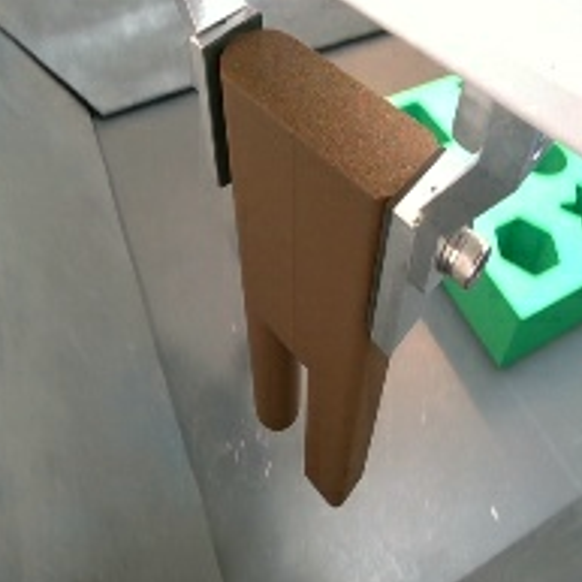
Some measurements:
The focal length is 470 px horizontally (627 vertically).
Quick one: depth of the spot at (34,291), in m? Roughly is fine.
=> 0.32 m
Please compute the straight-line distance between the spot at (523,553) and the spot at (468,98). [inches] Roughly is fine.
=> 11 in
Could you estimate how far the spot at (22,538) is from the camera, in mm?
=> 220 mm
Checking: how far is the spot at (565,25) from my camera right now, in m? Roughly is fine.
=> 0.07 m
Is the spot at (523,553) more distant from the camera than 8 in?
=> Yes
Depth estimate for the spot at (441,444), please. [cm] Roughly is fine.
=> 35 cm
